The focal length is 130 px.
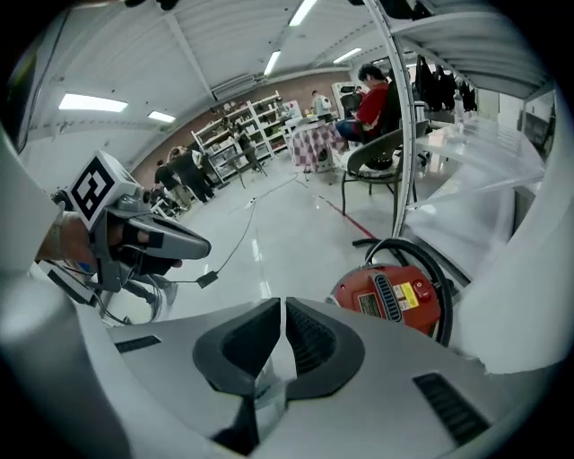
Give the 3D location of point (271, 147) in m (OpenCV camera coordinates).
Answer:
(-0.456, -2.455, 3.834)

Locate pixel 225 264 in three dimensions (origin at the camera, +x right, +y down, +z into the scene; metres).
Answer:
(-0.543, 0.339, 1.131)

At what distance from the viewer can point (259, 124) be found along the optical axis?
10.985 ft

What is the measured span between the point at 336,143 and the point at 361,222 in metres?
0.96

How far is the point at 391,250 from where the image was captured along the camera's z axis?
677 millimetres

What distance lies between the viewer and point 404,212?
53.6cm

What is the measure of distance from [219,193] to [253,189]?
128.7cm

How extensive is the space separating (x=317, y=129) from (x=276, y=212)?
0.94m

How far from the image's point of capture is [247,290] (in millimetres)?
862

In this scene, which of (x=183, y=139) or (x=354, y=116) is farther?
(x=183, y=139)

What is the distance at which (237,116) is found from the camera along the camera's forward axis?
10.194 ft

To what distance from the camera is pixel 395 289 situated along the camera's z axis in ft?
0.78

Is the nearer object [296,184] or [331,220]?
[331,220]

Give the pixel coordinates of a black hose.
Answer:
(421,255)

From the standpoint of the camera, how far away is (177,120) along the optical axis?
97.98 inches

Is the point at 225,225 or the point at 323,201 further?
the point at 225,225

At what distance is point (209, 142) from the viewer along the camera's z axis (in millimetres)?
3102

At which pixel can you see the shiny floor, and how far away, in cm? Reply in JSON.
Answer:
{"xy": [270, 242], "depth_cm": 113.7}

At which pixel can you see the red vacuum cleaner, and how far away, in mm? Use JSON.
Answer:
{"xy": [395, 298], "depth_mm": 218}

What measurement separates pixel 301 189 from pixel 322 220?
666 millimetres
